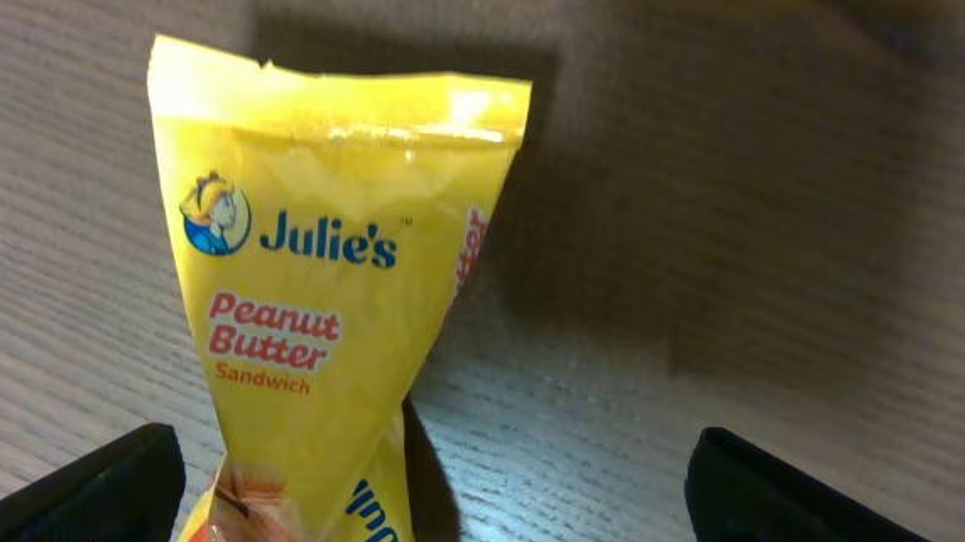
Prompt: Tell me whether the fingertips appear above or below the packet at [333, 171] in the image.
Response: Below.

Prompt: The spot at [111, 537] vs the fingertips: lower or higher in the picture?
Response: Lower.

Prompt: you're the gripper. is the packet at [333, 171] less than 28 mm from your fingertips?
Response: No.

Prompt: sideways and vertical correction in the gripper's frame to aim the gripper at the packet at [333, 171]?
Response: Left: 15 mm, up: 47 mm.

